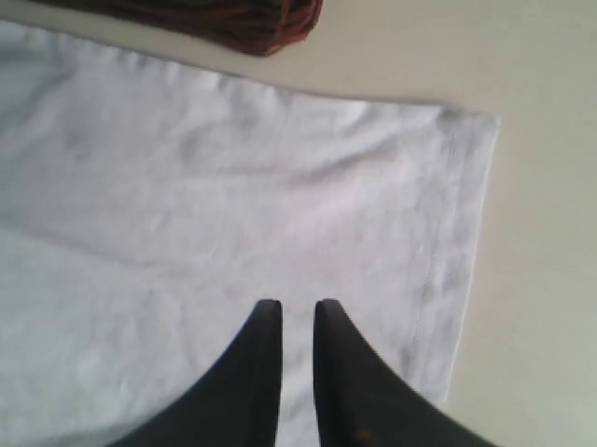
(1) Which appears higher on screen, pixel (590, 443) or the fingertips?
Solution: The fingertips are higher in the photo.
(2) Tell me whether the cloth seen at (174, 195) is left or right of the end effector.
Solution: Easy: left.
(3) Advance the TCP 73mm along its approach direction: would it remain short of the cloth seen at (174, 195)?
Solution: Yes
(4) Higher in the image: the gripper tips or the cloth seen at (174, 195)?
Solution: The cloth seen at (174, 195) is higher in the image.
